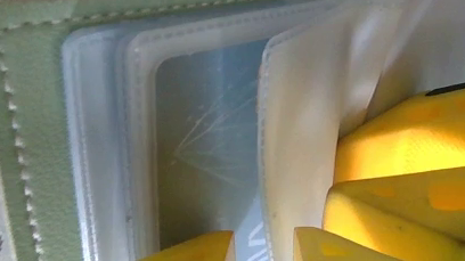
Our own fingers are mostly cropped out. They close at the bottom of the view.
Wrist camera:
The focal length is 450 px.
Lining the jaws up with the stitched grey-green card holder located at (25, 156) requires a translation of 0.041 m left and 0.029 m up.
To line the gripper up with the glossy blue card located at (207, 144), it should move 0.012 m left and 0.023 m up.
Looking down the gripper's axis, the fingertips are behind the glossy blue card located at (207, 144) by 0.006 m.
